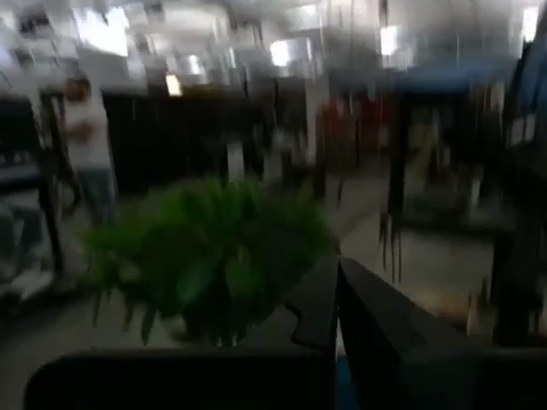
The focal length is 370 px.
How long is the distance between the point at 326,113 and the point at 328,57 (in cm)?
48.8

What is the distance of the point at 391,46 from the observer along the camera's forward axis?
296.6 cm

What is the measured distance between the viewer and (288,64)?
341.1 centimetres

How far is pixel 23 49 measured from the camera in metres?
2.904

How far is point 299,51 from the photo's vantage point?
337.0cm

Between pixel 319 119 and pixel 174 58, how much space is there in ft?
4.803

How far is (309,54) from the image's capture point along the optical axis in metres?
3.321

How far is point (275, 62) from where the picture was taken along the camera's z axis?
3.451 metres

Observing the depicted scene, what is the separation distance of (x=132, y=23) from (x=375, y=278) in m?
3.948

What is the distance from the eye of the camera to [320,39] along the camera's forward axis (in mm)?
3254

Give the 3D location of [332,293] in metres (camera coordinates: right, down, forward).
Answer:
(0.013, 0.019, 0.079)

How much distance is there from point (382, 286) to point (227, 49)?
374.6 cm

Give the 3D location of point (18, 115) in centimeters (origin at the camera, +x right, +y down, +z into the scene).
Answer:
(-142.8, -50.4, 219.0)

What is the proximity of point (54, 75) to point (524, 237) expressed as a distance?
3.370 meters

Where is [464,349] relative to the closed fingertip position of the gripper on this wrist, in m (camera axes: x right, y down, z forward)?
(0.010, 0.002, -0.055)

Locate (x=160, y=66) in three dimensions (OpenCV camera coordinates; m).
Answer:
(-1.048, -1.291, 3.536)

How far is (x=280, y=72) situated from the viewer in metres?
3.439

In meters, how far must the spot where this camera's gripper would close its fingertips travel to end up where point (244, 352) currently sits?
0.076

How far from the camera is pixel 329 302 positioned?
75 mm

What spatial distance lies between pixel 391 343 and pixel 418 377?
11 millimetres
